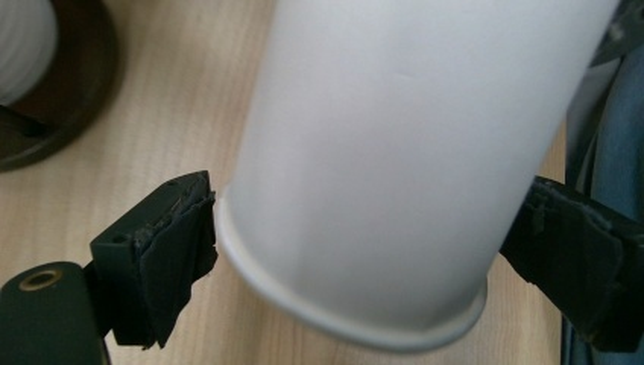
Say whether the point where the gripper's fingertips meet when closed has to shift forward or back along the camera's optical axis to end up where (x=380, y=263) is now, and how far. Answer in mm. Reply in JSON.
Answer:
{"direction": "back", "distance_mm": 60}

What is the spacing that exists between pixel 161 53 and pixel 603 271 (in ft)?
0.58

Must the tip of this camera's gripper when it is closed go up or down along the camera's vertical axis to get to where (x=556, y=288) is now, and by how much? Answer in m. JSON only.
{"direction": "down", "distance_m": 0.020}

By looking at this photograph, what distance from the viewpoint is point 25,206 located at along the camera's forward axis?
139mm

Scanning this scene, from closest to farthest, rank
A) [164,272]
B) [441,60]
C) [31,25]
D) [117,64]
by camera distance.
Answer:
[441,60] → [164,272] → [31,25] → [117,64]

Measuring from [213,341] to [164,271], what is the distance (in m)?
0.10

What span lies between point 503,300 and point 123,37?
226 mm

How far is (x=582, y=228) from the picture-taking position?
0.209 ft

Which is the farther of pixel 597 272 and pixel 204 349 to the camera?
pixel 204 349

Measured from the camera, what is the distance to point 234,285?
14.7cm

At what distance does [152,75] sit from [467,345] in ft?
0.65

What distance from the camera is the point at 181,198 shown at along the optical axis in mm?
75

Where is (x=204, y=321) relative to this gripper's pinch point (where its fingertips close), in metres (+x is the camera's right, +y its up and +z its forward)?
(-0.061, -0.059, 0.032)

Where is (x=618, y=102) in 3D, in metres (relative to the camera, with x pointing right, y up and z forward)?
(0.153, 0.041, 0.169)

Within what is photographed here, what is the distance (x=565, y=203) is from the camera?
6.9cm

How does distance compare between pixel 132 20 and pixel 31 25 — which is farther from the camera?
pixel 132 20

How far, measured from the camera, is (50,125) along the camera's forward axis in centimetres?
13.5

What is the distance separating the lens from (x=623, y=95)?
17.0 cm

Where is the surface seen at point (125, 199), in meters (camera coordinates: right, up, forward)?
(-0.087, -0.008, 0.145)

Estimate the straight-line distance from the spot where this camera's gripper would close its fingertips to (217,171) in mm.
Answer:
72

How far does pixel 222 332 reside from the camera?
0.14 metres

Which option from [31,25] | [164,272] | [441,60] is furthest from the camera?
[31,25]

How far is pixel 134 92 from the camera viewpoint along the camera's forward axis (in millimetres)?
152

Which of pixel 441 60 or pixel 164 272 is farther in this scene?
pixel 164 272

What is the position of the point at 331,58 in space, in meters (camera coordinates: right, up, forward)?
(0.001, 0.017, 0.045)

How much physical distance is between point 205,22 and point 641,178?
0.22 metres
